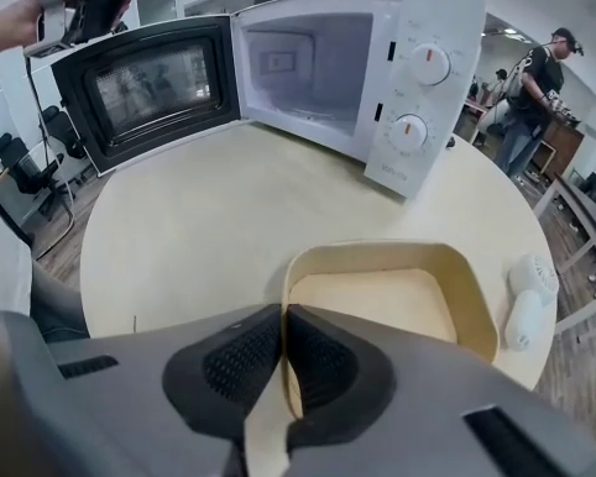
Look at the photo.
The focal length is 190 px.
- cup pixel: Cup not found
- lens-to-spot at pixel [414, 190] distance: 20 cm
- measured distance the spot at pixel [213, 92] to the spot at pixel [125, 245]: 35 cm
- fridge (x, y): No fridge visible
